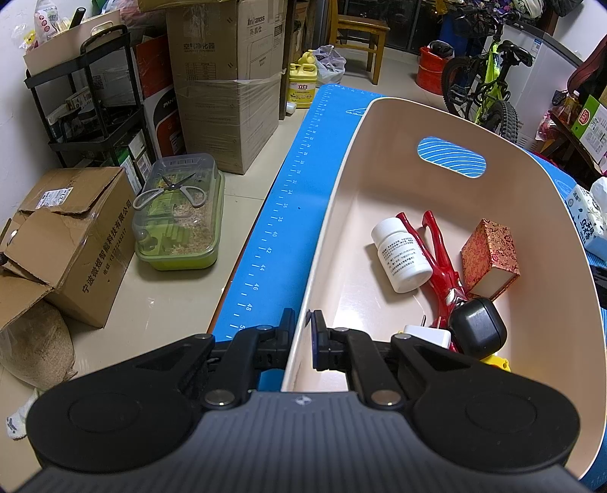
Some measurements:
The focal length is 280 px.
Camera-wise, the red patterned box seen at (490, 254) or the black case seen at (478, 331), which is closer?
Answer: black case
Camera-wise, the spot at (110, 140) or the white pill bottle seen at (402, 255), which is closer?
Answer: white pill bottle seen at (402, 255)
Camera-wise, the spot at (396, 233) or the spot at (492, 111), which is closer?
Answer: spot at (396, 233)
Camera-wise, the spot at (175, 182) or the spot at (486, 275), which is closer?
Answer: spot at (486, 275)
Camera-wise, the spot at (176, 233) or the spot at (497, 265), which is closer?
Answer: spot at (497, 265)
